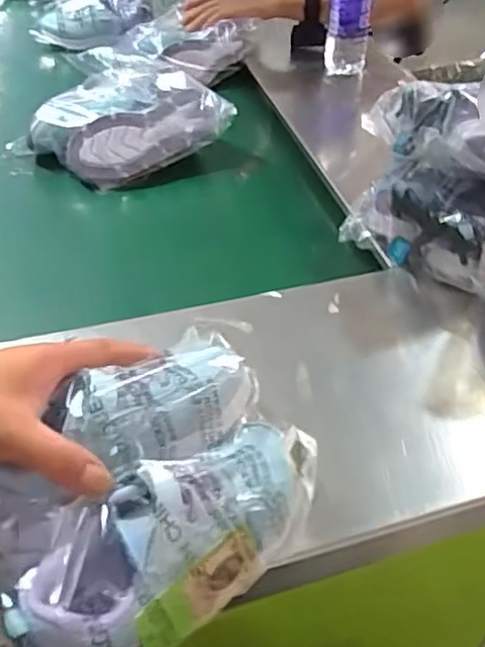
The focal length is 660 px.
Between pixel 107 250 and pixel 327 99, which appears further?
pixel 327 99

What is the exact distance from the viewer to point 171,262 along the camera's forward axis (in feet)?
2.626

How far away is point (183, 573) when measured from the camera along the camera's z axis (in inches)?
14.85

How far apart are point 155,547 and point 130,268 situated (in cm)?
46.9

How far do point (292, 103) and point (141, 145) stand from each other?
15.63 inches

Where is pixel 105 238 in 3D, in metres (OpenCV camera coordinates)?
(-0.166, -0.105, 0.794)

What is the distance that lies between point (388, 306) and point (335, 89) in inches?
21.72

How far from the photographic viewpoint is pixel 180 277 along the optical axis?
2.633 ft

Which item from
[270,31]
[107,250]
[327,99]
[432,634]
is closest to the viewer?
[432,634]

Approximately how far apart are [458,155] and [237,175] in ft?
1.079

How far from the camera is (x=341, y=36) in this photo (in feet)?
3.187

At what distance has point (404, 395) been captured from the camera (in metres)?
0.545

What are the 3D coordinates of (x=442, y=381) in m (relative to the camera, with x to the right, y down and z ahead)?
(0.166, 0.046, 0.557)

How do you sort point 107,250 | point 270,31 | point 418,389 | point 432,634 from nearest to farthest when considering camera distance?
point 418,389 → point 432,634 → point 107,250 → point 270,31

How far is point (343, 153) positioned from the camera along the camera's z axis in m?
1.070

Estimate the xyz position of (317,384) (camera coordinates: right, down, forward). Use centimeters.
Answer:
(6.1, 4.7, 54.6)

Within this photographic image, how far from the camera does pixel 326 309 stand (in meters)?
0.610

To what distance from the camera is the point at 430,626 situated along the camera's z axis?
2.091ft

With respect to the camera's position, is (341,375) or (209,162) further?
(209,162)

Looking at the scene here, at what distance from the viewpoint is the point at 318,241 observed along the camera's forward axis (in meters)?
0.782

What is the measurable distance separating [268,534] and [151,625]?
8.4cm

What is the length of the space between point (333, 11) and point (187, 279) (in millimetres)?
499

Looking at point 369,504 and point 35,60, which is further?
point 35,60
